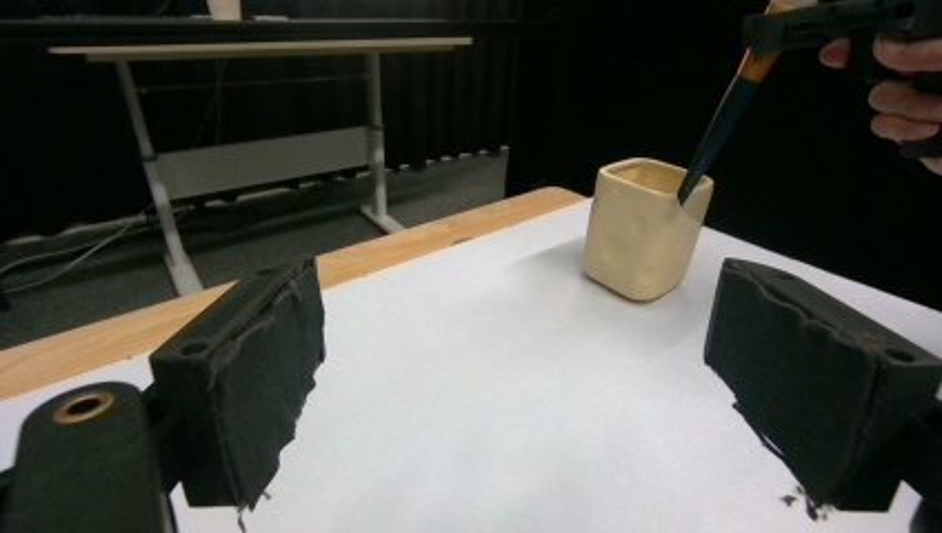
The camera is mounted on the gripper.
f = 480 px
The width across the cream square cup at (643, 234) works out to 9.9 centimeters.
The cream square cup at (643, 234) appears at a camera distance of 41.7 centimeters.
